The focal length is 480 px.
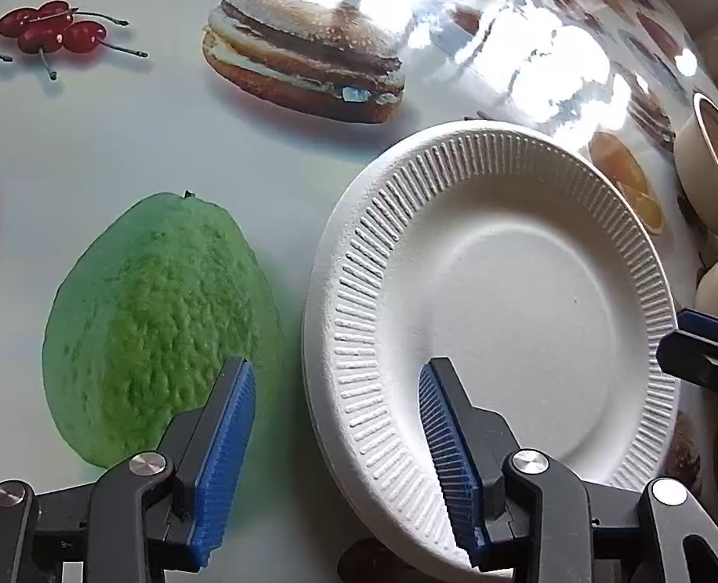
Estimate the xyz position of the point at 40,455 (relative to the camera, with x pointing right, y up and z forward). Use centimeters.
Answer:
(-8.9, -4.9, 11.0)

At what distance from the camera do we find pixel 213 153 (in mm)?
160

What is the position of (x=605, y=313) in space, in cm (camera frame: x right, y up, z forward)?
(11.1, -1.2, 19.7)

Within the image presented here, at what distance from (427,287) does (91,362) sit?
0.11 metres

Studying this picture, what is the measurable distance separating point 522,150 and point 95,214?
162 mm

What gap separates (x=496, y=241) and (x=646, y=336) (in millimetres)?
88

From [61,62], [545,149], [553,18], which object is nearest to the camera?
[61,62]

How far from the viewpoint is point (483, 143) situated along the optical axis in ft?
0.58

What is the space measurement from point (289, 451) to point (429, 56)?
201 millimetres

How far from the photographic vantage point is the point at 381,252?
5.99 inches

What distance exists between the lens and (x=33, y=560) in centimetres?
5.7

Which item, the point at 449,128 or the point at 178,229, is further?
the point at 449,128

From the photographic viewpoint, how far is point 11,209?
123 mm

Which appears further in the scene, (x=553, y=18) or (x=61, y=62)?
(x=553, y=18)

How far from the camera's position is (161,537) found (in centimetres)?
6.7

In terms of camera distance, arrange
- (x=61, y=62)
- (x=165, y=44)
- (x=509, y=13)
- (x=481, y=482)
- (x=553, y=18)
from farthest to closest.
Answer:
1. (x=553, y=18)
2. (x=509, y=13)
3. (x=165, y=44)
4. (x=61, y=62)
5. (x=481, y=482)

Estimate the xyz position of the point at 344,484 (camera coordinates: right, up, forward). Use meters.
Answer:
(-0.004, -0.056, 0.132)

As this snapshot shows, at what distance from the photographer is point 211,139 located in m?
0.16

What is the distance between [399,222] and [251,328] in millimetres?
59

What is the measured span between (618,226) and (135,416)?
0.683 ft

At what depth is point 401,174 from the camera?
0.520 ft

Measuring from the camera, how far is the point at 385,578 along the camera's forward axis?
141mm
